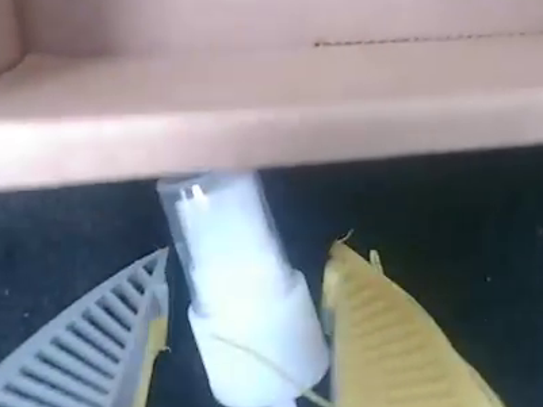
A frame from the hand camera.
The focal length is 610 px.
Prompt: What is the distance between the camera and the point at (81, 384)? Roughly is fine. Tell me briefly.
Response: Approximately 9 centimetres.

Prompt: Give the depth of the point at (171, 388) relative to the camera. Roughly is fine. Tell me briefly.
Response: 13 centimetres or so.

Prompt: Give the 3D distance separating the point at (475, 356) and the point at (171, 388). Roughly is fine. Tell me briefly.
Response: Somewhere around 7 centimetres.

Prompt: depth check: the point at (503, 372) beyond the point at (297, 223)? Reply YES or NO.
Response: YES

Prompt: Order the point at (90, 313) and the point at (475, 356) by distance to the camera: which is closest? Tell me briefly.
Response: The point at (90, 313), by the look of it.

